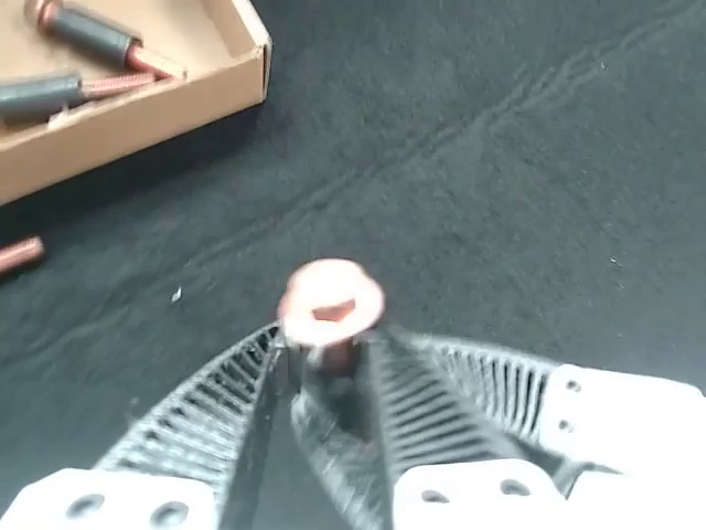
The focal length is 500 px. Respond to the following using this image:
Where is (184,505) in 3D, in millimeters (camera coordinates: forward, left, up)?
(71, 24, -34)

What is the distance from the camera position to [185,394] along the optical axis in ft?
0.319

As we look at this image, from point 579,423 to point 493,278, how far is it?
0.133 metres

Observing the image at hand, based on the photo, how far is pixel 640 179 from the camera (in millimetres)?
284

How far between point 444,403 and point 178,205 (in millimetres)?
179

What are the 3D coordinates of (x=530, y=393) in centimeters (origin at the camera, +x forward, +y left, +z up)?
(13.1, -4.6, -3.4)

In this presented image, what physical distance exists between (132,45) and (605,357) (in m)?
0.274

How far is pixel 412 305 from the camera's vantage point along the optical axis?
0.784ft

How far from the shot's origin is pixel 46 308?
0.686 ft

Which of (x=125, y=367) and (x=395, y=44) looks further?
(x=395, y=44)

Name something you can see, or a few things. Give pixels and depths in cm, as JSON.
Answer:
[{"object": "bolt", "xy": [331, 304], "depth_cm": 10.8}]

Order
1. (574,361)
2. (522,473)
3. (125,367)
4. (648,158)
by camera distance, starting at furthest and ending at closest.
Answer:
1. (648,158)
2. (574,361)
3. (125,367)
4. (522,473)

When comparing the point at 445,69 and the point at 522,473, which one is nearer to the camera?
the point at 522,473

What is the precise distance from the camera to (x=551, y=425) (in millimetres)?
125

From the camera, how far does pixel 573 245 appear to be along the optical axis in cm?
26.4

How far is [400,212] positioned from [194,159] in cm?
10.4

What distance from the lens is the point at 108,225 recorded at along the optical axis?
8.77 inches

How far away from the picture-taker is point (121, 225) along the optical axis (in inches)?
8.82
